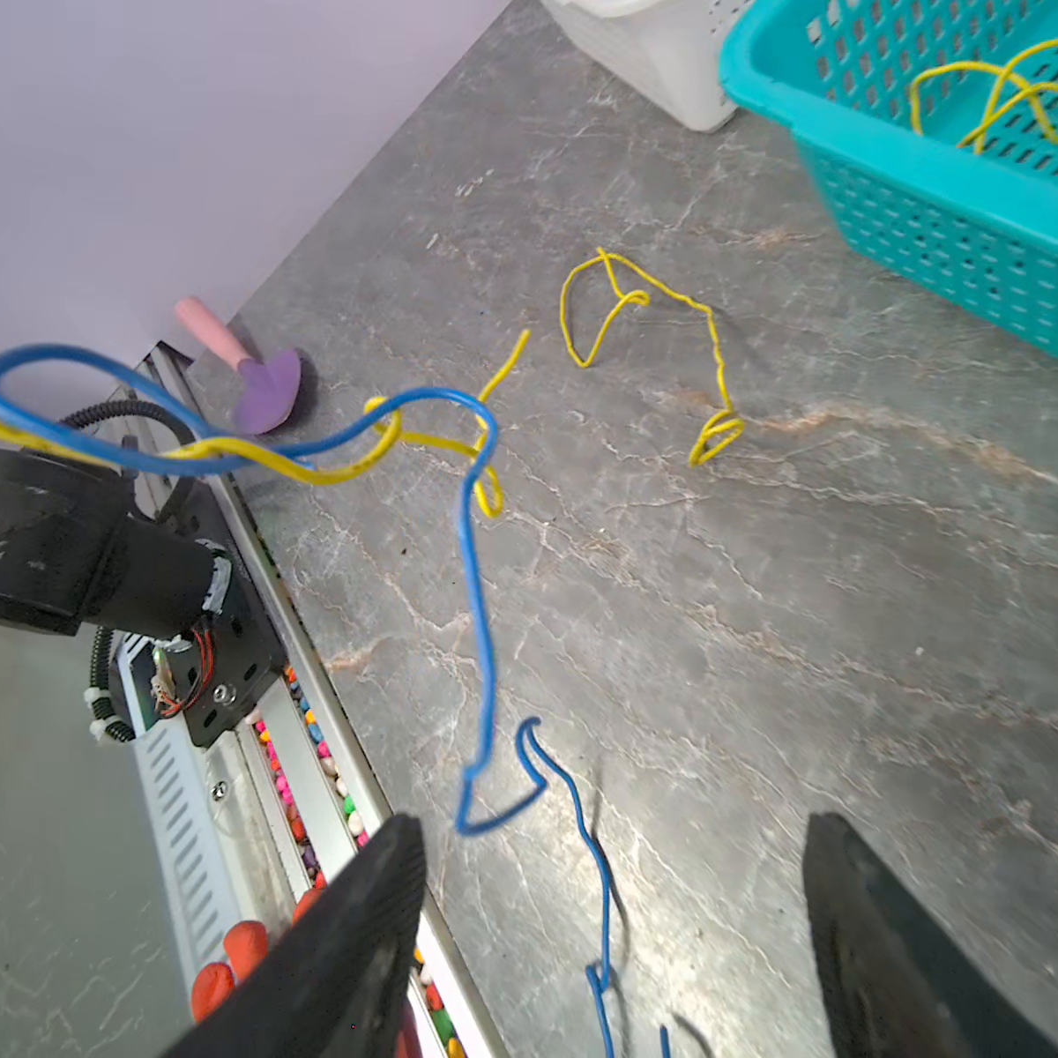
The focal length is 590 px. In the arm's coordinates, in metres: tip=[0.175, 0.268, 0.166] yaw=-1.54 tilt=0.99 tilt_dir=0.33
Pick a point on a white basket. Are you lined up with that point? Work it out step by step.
White basket: pixel (652, 41)
Spot straight below the gripper: (773, 830)
Offset right in the picture ≈ -0.006 m
Offset up in the picture ≈ 0.343 m
Picture right, in the arm's axes = (cos(yaw), sin(yaw)) = (cos(-1.54), sin(-1.54)) = (0.031, -1.000)
Picture up, in the arm's axes = (-sin(yaw), cos(yaw)) = (1.000, 0.031)
Move = offset right × picture right + offset up × picture up = -0.006 × (0.031, -1.000) + 0.343 × (1.000, 0.031) = (0.343, 0.017) m
New position = tip + move = (0.175, 0.268) + (0.343, 0.017) = (0.518, 0.285) m
Length of the move = √(0.343² + 0.017²) = 0.343 m
Lined up (within 0.02 m)? 0.343 ≥ 0.02, so no
